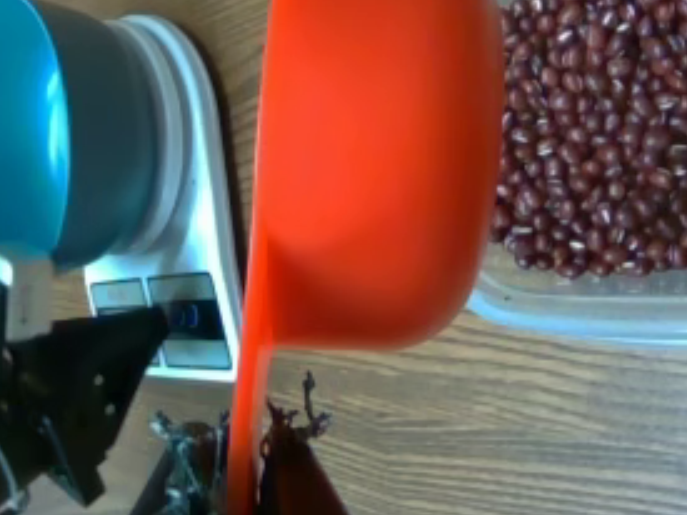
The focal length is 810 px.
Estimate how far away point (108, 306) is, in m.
0.53
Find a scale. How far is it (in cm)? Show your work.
Position in the image: (176, 266)
Endpoints: (162, 21), (162, 376)
Size in pixels = 376 - 21 = 355 px
Actual size ≈ 21.3 cm
Depth = focal length · actual size / size in pixels = 810 · 21.3 / 355 = 48.6 cm
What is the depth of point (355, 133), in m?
0.09
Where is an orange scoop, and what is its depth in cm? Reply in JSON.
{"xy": [380, 61], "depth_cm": 8.8}
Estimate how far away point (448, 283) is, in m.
0.09
